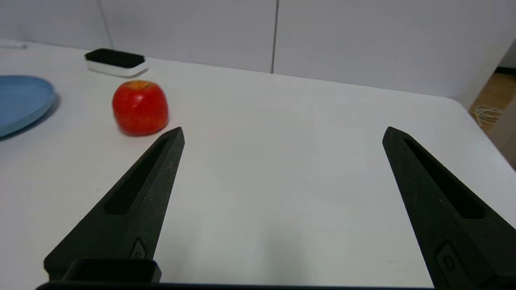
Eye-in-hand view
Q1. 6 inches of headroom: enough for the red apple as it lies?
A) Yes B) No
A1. A)

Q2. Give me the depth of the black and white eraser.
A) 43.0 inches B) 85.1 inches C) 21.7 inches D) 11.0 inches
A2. C)

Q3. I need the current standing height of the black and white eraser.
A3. 0.9 inches

